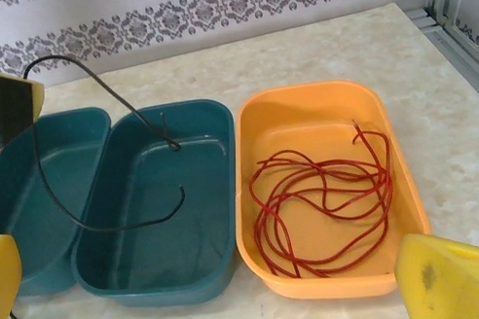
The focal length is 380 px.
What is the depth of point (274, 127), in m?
0.503
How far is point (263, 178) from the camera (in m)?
0.458
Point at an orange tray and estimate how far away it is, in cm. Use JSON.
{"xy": [308, 118], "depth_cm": 49.6}
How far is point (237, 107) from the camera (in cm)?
56.8
